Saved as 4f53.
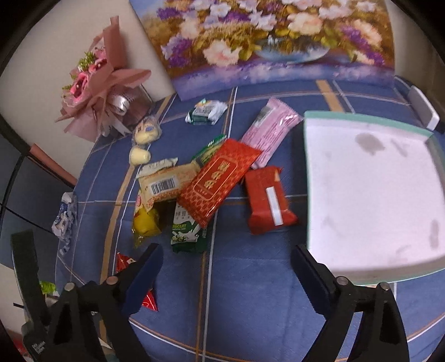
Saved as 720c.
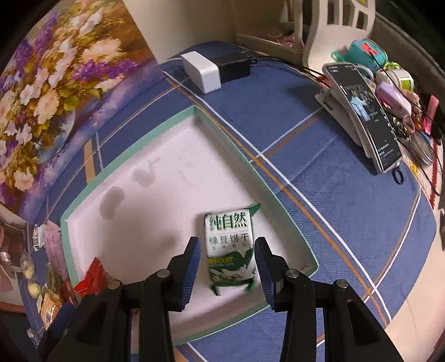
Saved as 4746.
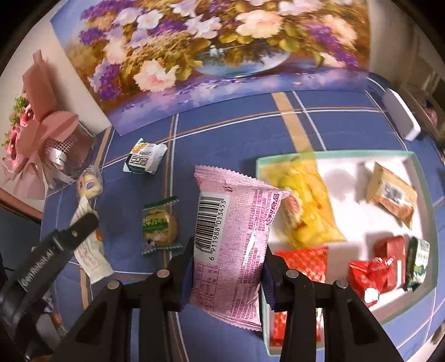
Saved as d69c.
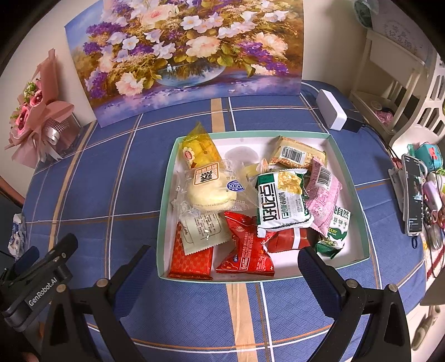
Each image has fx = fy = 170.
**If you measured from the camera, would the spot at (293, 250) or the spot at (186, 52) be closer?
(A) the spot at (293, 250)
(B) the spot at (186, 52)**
(A)

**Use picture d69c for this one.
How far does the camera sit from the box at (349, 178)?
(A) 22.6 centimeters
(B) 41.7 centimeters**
(A)

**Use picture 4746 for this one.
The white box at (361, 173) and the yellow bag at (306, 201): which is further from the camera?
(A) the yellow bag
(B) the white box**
(B)

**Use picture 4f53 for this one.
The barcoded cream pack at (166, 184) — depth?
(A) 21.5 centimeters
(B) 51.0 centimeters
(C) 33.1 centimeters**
(A)

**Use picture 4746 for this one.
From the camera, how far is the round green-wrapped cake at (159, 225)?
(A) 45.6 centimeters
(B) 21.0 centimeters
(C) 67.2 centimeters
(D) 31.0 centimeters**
(B)

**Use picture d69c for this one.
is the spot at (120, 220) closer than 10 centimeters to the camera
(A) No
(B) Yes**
(A)

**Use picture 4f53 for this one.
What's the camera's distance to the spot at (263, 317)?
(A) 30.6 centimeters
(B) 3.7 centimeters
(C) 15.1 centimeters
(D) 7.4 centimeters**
(C)

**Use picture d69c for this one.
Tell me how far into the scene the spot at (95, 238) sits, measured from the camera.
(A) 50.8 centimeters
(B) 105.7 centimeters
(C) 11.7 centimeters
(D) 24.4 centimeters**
(D)

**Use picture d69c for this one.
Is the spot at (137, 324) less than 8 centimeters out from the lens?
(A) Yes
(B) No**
(B)

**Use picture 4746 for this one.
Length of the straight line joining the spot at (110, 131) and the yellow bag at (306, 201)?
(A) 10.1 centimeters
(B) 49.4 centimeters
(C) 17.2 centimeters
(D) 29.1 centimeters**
(B)

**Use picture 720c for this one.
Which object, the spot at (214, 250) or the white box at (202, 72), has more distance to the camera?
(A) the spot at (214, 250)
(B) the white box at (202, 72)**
(B)

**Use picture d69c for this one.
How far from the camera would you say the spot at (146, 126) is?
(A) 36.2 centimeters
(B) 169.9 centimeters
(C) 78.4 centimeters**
(A)

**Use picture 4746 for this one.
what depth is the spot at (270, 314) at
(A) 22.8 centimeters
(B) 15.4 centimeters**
(B)

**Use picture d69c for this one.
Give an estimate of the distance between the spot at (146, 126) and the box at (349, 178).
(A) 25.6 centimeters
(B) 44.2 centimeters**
(B)

